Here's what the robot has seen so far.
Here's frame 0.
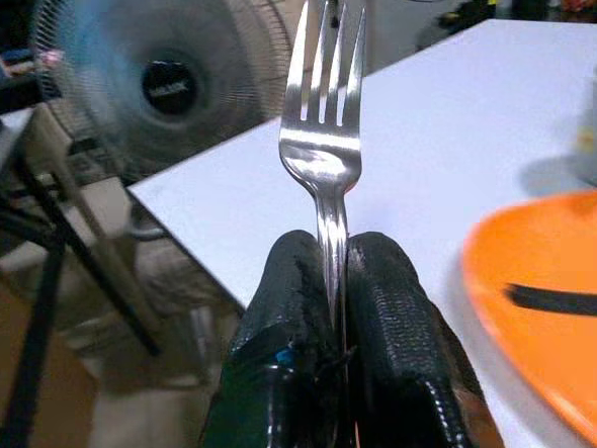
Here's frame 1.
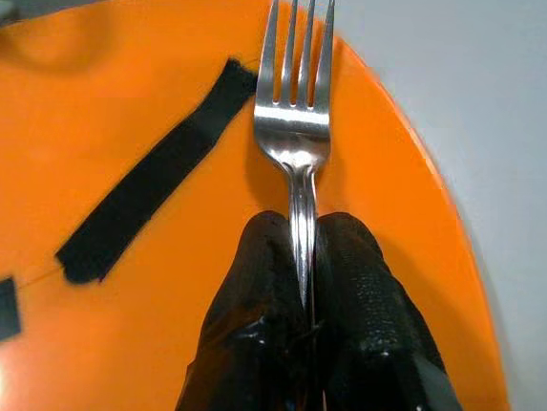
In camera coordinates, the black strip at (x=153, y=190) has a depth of 126 mm.
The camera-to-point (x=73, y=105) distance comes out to 133 mm.
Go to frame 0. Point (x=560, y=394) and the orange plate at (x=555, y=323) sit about 50 mm from each other.
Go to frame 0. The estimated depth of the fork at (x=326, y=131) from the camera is 124 mm.
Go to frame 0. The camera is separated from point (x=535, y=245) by 259 mm.
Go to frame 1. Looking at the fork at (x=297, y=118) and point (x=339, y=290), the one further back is the fork at (x=297, y=118).
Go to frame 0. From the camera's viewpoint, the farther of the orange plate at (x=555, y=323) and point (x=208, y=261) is point (x=208, y=261).
